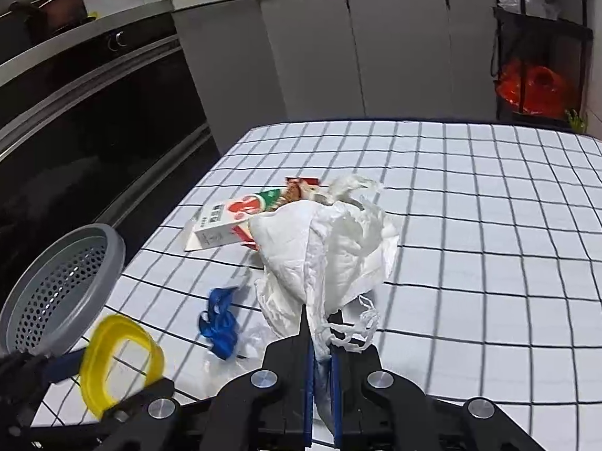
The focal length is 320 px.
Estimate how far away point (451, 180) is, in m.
0.365
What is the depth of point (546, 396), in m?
0.165
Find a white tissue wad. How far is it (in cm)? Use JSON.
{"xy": [324, 256], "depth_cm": 11.5}
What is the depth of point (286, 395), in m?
0.078
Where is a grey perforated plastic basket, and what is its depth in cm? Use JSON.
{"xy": [61, 292], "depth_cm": 44.0}
